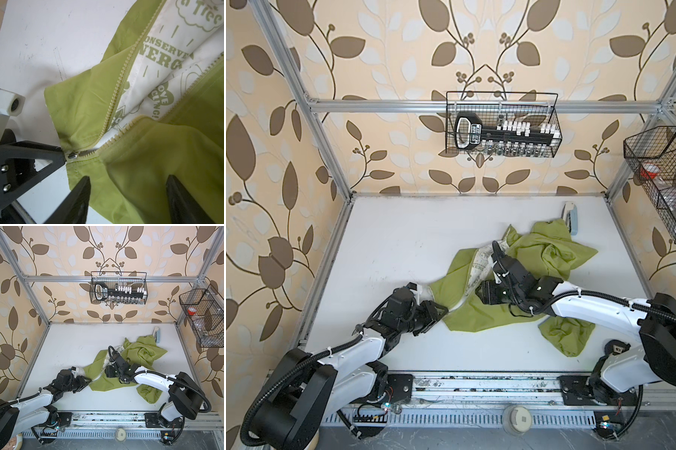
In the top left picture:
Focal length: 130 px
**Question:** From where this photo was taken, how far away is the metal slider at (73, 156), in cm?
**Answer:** 21.4 cm or so.

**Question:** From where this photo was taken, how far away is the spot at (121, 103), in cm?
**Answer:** 14.8 cm or so.

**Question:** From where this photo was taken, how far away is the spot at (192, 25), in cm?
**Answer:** 10.7 cm or so.

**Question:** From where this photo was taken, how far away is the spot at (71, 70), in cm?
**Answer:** 26.3 cm or so.

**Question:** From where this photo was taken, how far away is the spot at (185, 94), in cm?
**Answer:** 13.5 cm or so.

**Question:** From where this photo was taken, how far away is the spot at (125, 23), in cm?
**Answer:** 18.9 cm or so.

